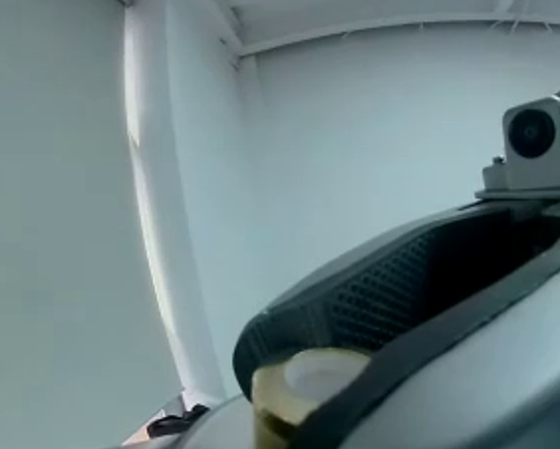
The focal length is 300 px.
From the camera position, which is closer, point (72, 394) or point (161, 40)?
point (72, 394)

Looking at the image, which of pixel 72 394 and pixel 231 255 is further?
pixel 231 255

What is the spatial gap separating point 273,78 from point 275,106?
230mm

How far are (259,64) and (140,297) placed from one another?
192.9cm

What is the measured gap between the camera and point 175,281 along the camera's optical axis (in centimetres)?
125.4

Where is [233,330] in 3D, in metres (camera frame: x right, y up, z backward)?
(-0.239, -0.519, -1.419)

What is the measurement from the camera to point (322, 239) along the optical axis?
2.111 meters

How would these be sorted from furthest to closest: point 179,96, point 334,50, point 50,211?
point 334,50 → point 179,96 → point 50,211

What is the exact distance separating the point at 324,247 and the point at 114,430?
1.662 m

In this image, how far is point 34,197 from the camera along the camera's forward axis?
790 millimetres

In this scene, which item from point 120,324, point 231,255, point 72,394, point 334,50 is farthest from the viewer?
point 334,50

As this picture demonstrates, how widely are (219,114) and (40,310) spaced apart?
142.6 cm

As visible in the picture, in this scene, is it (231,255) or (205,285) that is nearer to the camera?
(205,285)

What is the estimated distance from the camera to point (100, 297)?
3.099 ft

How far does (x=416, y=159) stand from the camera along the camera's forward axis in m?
1.993

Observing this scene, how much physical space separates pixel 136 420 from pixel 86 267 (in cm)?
57.8

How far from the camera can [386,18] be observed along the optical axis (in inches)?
77.33

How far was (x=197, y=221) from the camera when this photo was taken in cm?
133.1

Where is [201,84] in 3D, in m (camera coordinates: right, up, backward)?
(-0.428, 0.771, -1.619)

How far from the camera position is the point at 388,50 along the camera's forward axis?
2.063m

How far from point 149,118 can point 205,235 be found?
582 millimetres

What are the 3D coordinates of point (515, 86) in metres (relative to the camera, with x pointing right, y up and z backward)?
(1.697, 1.118, -1.838)

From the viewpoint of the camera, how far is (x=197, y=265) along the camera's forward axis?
4.114 feet
